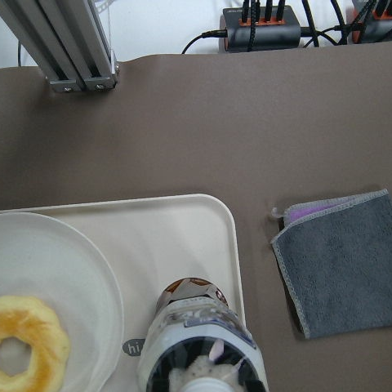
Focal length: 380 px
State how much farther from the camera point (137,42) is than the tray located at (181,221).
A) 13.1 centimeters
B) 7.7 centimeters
A

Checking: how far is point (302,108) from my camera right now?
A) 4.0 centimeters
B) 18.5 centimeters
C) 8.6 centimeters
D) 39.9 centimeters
D

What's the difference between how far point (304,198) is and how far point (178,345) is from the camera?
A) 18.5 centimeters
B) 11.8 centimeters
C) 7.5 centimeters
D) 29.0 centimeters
A

